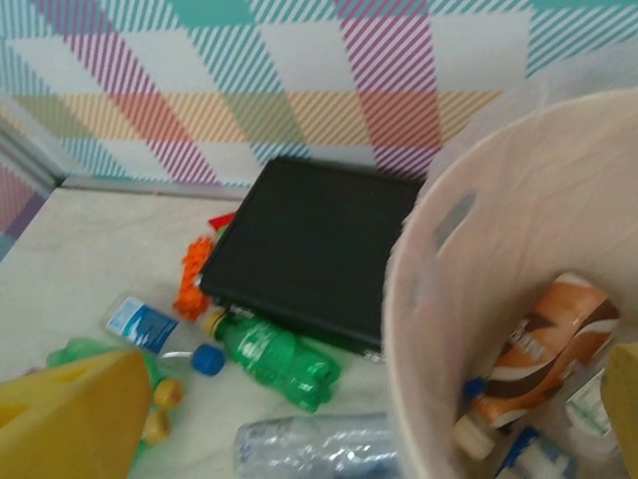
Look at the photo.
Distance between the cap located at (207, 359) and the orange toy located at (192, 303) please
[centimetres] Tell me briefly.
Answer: Approximately 9.1 centimeters.
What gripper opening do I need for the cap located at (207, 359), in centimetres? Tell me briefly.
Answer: Close to 3.4 centimeters.
